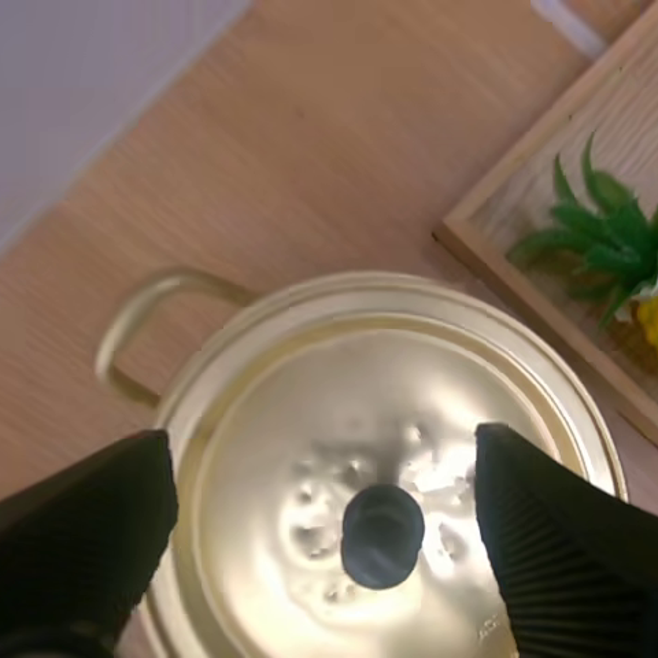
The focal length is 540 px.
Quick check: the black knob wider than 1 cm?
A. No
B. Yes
B.
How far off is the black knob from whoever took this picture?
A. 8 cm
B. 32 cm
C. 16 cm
C.
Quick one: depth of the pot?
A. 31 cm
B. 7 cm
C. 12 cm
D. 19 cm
D.
